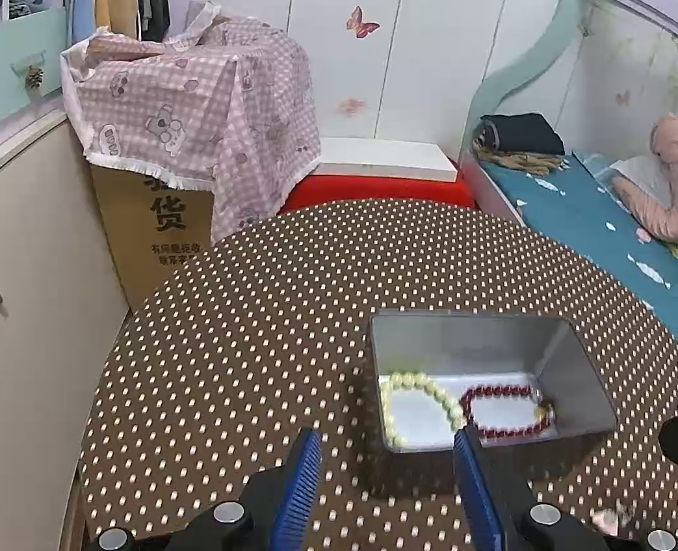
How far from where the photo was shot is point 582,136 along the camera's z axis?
5.201 feet

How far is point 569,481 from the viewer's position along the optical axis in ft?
0.72

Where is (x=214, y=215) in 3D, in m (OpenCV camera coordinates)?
(-0.292, -0.146, 0.911)

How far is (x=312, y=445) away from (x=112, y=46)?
1.13 m

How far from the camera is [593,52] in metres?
1.32

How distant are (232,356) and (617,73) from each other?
1.99 m

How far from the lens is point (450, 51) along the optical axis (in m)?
1.42

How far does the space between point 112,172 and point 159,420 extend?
2.988 feet

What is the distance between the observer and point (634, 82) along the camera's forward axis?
1368mm

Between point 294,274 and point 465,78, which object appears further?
point 465,78

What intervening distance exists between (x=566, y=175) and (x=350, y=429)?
5.326 feet

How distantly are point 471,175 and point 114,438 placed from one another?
159.9cm

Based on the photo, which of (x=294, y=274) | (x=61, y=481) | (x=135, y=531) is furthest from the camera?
(x=61, y=481)

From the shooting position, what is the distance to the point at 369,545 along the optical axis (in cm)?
19.2

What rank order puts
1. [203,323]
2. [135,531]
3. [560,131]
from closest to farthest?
1. [135,531]
2. [203,323]
3. [560,131]

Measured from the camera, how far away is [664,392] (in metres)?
0.28

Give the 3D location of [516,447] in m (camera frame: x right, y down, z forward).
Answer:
(0.092, 0.088, 0.180)

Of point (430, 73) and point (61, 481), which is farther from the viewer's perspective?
point (430, 73)

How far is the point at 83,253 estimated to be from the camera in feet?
3.07

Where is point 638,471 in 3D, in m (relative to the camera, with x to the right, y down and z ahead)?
(0.229, 0.144, 0.218)

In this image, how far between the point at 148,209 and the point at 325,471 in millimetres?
981

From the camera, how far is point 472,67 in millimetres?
1455

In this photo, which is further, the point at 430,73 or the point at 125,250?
the point at 430,73
